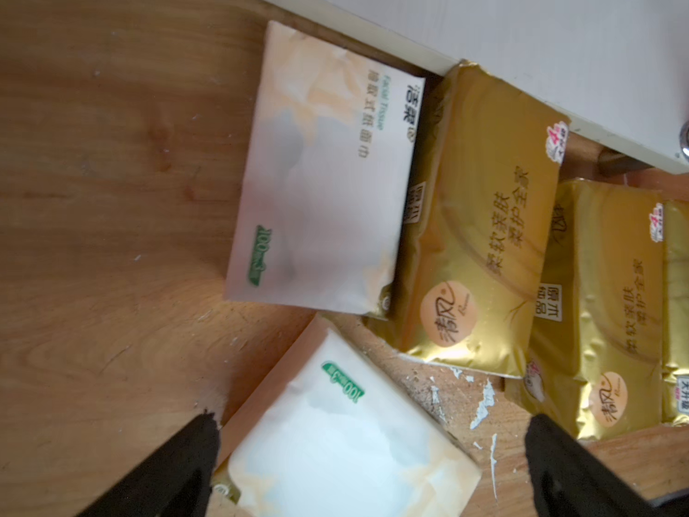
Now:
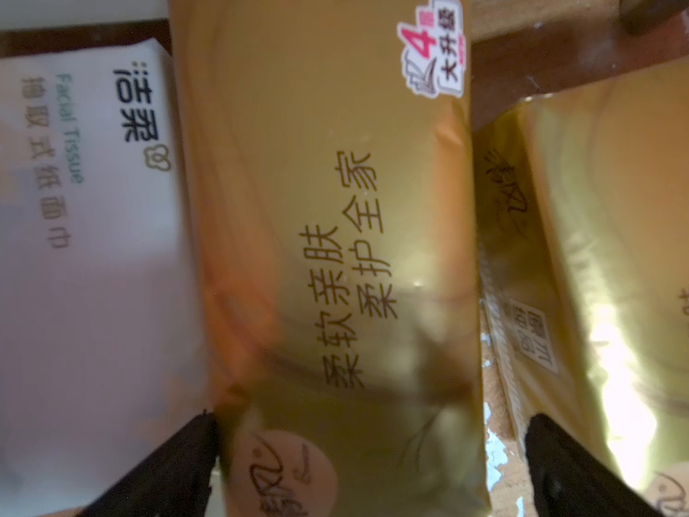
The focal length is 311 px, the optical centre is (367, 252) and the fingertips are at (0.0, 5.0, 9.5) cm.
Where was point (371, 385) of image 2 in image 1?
[503, 275]
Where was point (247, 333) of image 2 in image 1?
[456, 229]
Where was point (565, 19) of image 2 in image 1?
[573, 153]
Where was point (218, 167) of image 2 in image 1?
[464, 150]
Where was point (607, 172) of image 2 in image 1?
[605, 223]
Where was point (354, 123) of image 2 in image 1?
[525, 157]
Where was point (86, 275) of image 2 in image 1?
[368, 176]
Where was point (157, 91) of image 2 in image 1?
[419, 102]
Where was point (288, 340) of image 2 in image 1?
[476, 239]
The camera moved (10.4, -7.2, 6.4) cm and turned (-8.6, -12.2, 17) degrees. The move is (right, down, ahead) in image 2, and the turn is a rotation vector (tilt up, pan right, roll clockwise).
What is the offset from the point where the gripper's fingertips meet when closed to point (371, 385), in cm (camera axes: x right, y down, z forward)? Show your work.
Match in image 1: (503, 275)
Lens distortion: small
Without the rotation = (503, 275) rotated by (8.6, 12.2, -17) degrees = (586, 171)
Parallax in x = 586 - 371 = 215 px
Pixels from centre = 586 - 367 = 219 px
Depth = (focal length * move right - pixels from centre * move ahead) / parallax = (311 * 10.4 - 219 * 6.4) / 215 = (3234.4 - 1401.6) / 215 = 1832.8 / 215 = 8.5 cm
Right of the camera ~ 0.1 cm
Down from the camera ~ 3.4 cm
Offset = (right, down, depth) - fingertips = (0.1, 3.4, 8.5) - (0.0, 5.0, 9.5) = (0.1, -1.6, -1.0) cm
Between the fingers? no
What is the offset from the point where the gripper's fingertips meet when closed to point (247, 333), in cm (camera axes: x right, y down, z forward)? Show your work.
Match in image 1: (456, 229)
Lens distortion: small
Without the rotation = (456, 229) rotated by (8.6, 12.2, -17) degrees = (517, 139)
Parallax in x = 517 - 247 = 270 px
Pixels from centre = 517 - 367 = 150 px
Depth = (focal length * move right - pixels from centre * move ahead) / parallax = (311 * 10.4 - 150 * 6.4) / 270 = (3234.4 - 960) / 270 = 2274.4 / 270 = 8.4 cm
Right of the camera = (x - centre x) * depth / focal length = (247 - 367) * 8.4 / 311 = -3.2 cm
Down from the camera = (y - centre y) * depth / focal length = (333 - 252) * 8.4 / 311 = 2.2 cm
Offset = (right, down, depth) - fingertips = (-3.2, 2.2, 8.4) - (0.0, 5.0, 9.5) = (-3.2, -2.8, -1.1) cm
Between the fingers? no
